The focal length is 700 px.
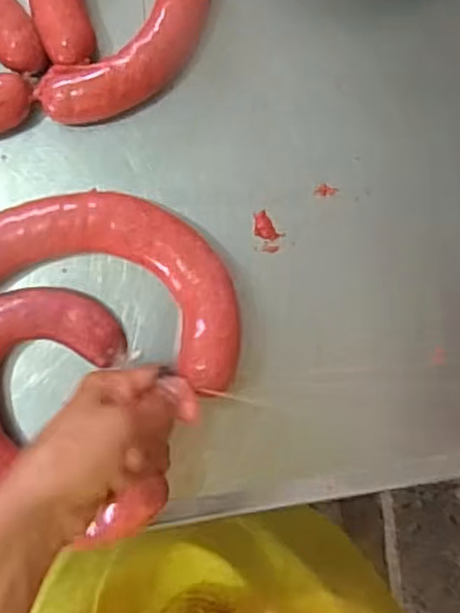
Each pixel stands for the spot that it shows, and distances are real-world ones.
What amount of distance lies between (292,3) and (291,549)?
0.47m

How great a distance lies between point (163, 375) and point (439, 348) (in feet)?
0.71

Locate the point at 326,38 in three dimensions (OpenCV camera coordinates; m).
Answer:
(0.080, -0.221, 0.547)

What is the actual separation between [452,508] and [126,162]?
3.710 ft

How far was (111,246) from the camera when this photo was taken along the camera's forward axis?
501 millimetres

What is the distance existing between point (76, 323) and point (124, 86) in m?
0.18

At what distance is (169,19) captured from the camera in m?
0.50

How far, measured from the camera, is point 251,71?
538mm

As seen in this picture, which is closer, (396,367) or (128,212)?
(128,212)

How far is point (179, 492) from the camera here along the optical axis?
55.5 centimetres

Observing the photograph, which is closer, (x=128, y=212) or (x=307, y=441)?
(x=128, y=212)

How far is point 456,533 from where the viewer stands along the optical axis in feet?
4.69

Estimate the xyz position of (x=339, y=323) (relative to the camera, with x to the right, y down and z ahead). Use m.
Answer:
(0.085, 0.010, 0.560)

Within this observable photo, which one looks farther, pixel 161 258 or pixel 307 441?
pixel 307 441

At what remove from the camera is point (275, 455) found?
55.2 centimetres

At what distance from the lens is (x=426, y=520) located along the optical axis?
56.40 inches

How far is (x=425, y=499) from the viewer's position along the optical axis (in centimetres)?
143.5

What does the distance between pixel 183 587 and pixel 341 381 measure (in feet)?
0.65

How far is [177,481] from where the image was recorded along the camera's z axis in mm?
556

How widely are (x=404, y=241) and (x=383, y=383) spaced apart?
11.1cm

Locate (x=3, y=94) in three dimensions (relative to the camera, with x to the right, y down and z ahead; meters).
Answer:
(-0.168, -0.156, 0.490)
